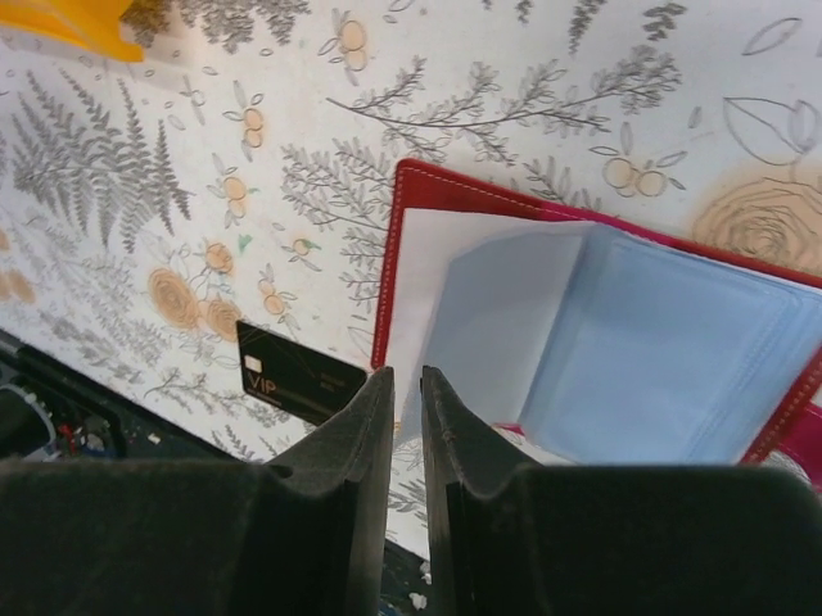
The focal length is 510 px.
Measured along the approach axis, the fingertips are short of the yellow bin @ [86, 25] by 4.4in.
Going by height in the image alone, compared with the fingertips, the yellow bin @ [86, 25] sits higher.
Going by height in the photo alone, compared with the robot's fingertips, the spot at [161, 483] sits lower.
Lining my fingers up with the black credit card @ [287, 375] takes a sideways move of 2.7in left.
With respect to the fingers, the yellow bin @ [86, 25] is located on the left.
